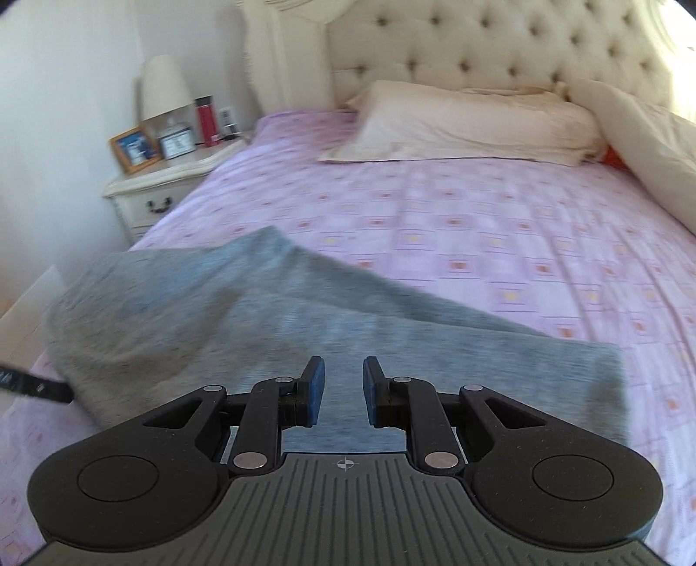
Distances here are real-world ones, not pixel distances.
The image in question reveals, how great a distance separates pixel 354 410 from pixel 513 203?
0.346 m

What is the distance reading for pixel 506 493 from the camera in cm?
4.4

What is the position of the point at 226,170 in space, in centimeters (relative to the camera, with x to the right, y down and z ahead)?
(-26.6, -26.7, 66.2)

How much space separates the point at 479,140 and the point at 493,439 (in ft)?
2.143

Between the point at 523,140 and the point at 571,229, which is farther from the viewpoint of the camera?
the point at 523,140

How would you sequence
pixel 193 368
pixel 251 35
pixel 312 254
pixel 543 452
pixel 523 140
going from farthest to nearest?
pixel 251 35 → pixel 523 140 → pixel 312 254 → pixel 193 368 → pixel 543 452

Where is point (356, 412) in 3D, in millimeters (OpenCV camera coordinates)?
(6, 69, 175)

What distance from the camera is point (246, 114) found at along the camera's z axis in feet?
3.467

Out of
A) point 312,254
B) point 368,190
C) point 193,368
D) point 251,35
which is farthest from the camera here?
point 251,35

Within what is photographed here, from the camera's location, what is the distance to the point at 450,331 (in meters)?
0.214

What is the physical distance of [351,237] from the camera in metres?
0.343

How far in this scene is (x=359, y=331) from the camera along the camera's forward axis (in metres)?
0.224

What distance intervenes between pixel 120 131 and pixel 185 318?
1.198 metres

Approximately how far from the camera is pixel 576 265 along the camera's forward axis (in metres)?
0.263

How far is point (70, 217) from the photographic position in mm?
795

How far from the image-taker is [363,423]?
16.8cm

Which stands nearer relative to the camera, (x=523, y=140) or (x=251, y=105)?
(x=523, y=140)

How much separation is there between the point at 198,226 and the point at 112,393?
304 millimetres

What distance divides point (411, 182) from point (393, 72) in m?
0.634

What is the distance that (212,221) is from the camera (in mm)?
443

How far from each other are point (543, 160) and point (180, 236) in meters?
0.668

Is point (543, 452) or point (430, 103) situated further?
point (430, 103)

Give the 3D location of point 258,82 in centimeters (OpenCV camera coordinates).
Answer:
(-29.9, -71.6, 93.0)
